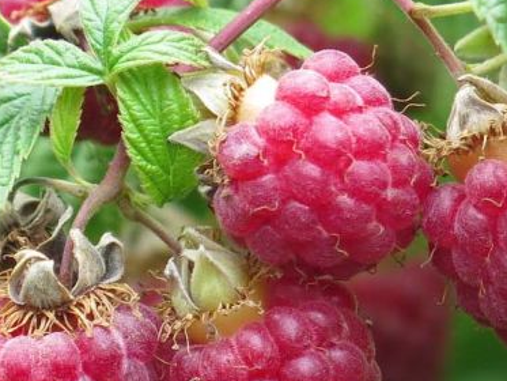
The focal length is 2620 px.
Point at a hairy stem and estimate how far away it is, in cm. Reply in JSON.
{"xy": [94, 204], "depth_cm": 21.8}
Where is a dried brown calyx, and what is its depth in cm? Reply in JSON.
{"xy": [61, 287], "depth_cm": 21.7}
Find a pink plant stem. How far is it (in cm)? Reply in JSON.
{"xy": [408, 7], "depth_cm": 21.8}
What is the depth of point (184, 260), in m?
0.223
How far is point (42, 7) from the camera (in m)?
0.228
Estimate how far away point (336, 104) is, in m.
0.214
